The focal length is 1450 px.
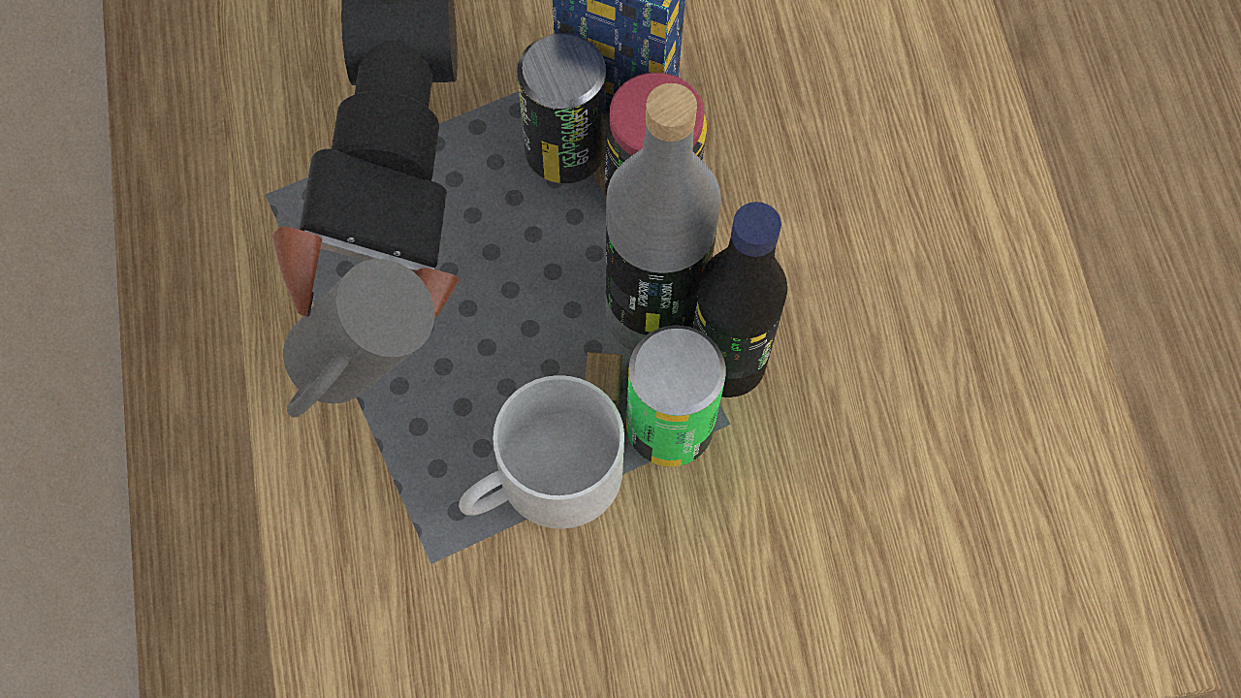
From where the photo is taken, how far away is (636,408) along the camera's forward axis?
100.2 centimetres

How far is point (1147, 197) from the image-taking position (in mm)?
2135

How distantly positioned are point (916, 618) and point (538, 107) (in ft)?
1.521

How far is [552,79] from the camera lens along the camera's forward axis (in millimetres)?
1067

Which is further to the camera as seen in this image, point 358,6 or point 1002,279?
point 1002,279

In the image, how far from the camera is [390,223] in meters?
1.008

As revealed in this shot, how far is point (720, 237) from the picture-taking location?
1.156 metres

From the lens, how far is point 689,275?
99.4cm

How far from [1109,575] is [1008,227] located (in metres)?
0.288

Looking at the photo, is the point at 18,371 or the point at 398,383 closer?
the point at 398,383

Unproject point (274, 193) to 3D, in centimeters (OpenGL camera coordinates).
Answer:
(-27.9, 12.5, -116.6)

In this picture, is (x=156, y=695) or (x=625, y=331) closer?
(x=625, y=331)

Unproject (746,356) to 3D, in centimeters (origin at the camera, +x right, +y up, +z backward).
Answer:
(8.9, -0.5, -102.8)

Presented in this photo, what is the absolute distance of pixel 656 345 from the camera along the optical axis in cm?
98.7

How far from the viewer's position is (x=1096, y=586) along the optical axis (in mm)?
1052

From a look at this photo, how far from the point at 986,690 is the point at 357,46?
0.644 metres

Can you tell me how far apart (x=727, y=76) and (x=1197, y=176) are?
3.972ft
